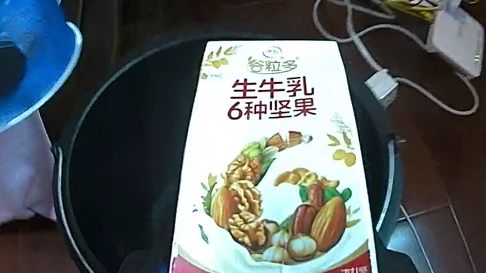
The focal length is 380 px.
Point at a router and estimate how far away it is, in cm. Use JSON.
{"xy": [454, 36], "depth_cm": 60.7}
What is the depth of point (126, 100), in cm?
30.9
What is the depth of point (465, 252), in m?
0.455
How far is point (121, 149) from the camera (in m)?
0.325
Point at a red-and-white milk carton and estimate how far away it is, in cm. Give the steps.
Position in the image: (275, 190)
Endpoints: (177, 195), (370, 208)
Apparent size = √((370 − 177)² + (208 − 195)²) = 193 px
Physical size ≈ 5.1 cm
Distance = focal length × physical size / apparent size = 380 × 5.1 / 193 = 10.0 cm
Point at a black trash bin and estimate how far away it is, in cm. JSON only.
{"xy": [115, 166], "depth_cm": 31.8}
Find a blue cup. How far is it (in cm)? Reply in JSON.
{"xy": [7, 17], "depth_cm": 10.6}
